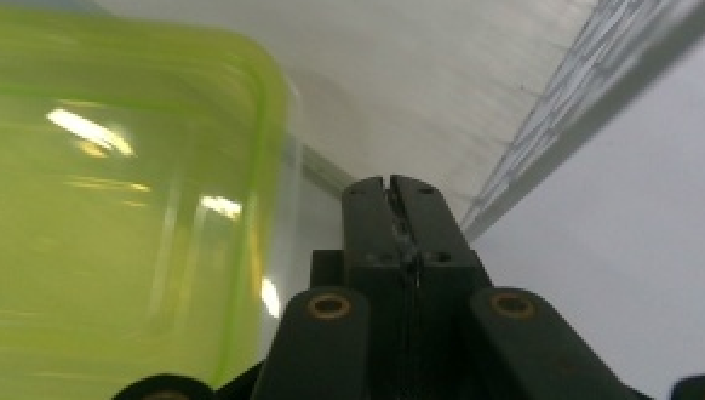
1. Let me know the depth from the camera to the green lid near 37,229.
15.7 cm
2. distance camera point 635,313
18.4 cm
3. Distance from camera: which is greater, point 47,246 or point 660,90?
Point 660,90
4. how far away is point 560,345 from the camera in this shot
6.3 cm
